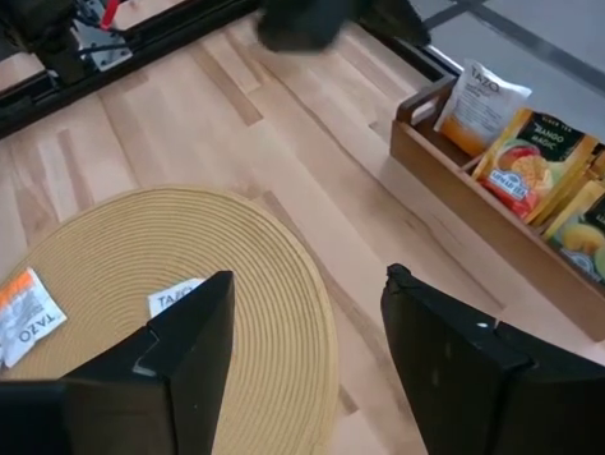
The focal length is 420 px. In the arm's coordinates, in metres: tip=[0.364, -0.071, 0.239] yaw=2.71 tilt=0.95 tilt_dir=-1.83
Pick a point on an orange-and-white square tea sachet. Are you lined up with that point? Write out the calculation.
Orange-and-white square tea sachet: pixel (21, 313)
Spot straight below the gripper: (365, 420)
Error right in the image: about -0.319 m
Error up in the image: about 0.097 m
Image right, in the arm's axes = (cos(yaw), sin(yaw)) = (cos(2.71), sin(2.71)) = (-0.908, 0.418)
Image up, in the arm's axes = (-sin(yaw), cos(yaw)) = (-0.418, -0.908)
Move = error right * image right + error up * image up = -0.319 * (-0.908, 0.418) + 0.097 * (-0.418, -0.908) = (0.249, -0.221) m
New position = tip + move = (0.364, -0.071) + (0.249, -0.221) = (0.613, -0.292) m
Length of the move = sqrt(0.249^2 + (-0.221)^2) = 0.333 m
Lined up (within 0.02 m)? 0.333 >= 0.02, so no
